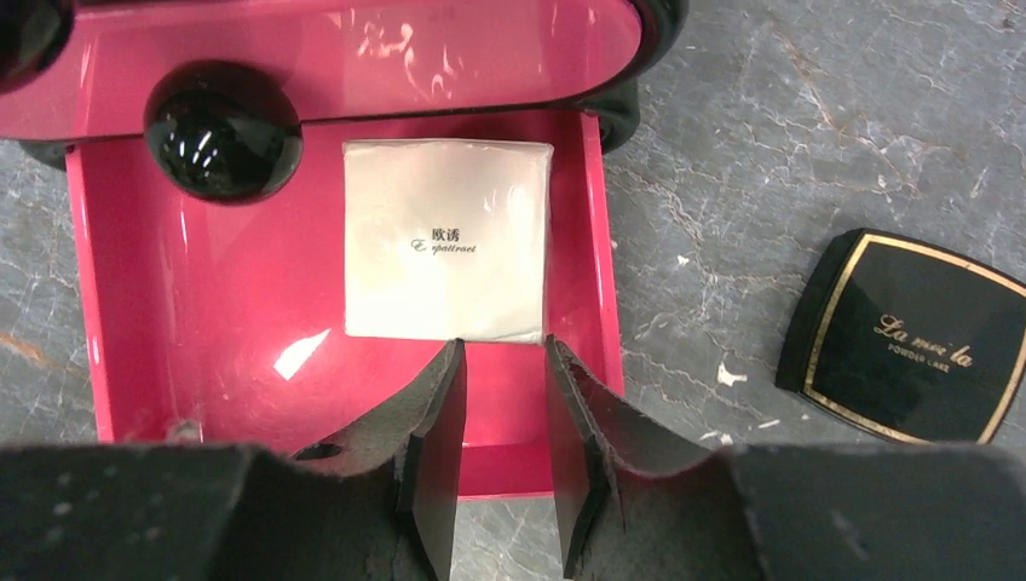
What would you say the width of the white packet is? Give it in cm.
Answer: 5.4
Identify the one closer to the camera: the white packet or the compact.
Answer: white packet
